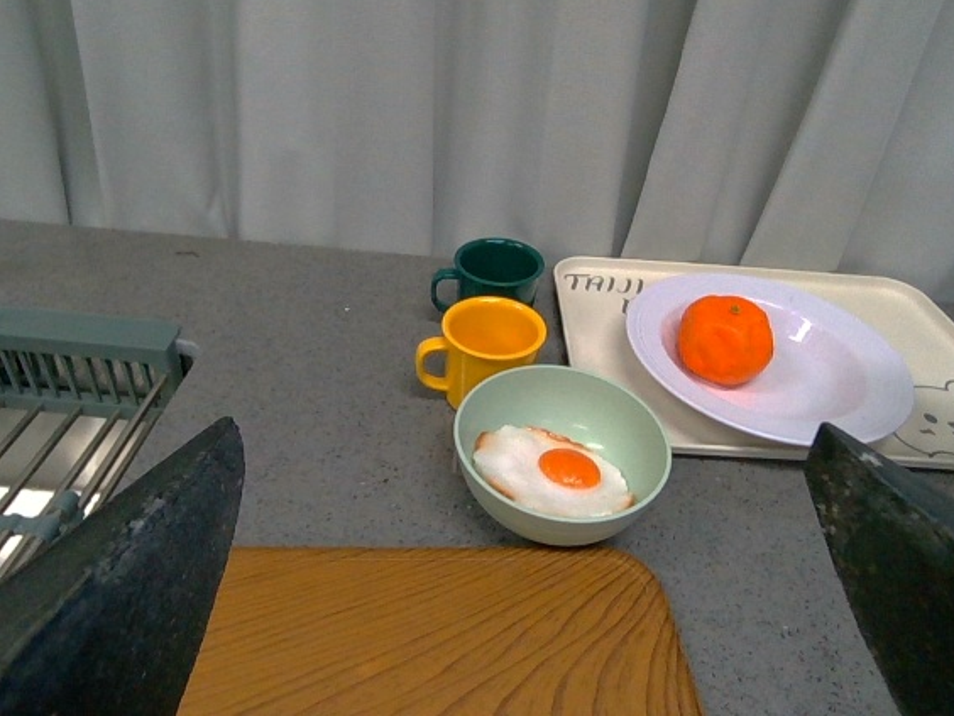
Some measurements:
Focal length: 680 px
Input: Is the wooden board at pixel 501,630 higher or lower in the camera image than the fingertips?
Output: lower
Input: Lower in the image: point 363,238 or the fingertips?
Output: the fingertips
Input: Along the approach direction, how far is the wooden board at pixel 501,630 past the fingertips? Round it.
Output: 15 cm
